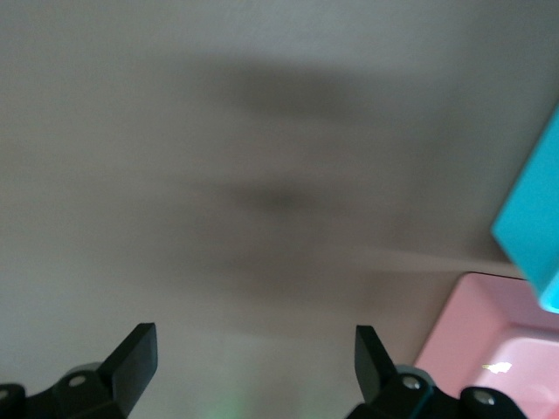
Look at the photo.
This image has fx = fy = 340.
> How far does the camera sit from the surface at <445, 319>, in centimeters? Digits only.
39.1
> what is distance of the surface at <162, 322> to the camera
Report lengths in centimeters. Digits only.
41.9
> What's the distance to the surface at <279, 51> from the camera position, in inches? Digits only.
10.7
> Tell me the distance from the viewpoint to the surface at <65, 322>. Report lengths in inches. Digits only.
16.7
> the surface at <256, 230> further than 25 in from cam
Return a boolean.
false
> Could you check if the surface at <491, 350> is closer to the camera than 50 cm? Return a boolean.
true
